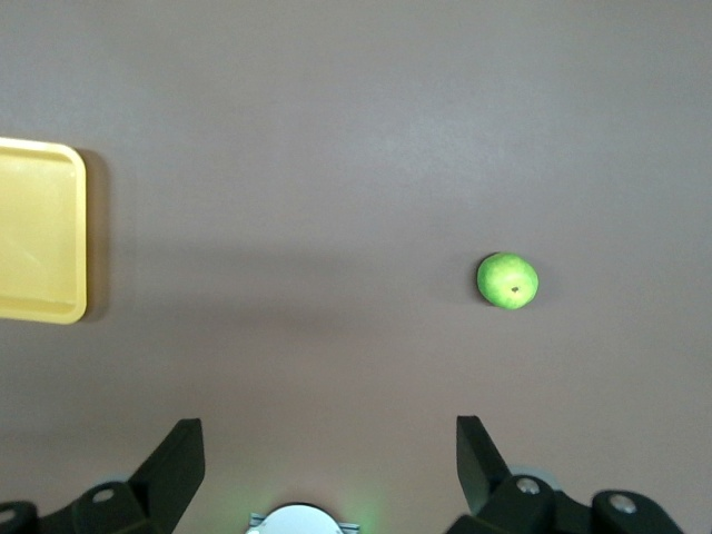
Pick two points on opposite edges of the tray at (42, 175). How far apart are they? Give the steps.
True span ≈ 26.2 cm
Edges: (43, 142), (43, 320)
Apparent span = 320 - 142 = 178 px
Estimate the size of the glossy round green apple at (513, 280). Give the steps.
True span ≈ 7.9 cm
Edges: (477, 280), (537, 280)
Apparent span = 537 - 477 = 60 px
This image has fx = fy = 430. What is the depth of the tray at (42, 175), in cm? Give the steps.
Distance = focal length · true span / apparent span = 430 · 26.2 / 178 = 63.3 cm
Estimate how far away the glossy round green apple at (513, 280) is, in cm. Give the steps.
Distance = focal length · true span / apparent span = 430 · 7.9 / 60 = 56.6 cm
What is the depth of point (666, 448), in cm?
68.9
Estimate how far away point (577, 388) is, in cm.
67.4
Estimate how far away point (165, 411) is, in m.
0.70
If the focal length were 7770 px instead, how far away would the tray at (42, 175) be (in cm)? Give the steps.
Distance = focal length · true span / apparent span = 7770 · 26.2 / 178 = 1143.7 cm
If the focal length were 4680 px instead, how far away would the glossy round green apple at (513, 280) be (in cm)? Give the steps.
Distance = focal length · true span / apparent span = 4680 · 7.9 / 60 = 616.2 cm
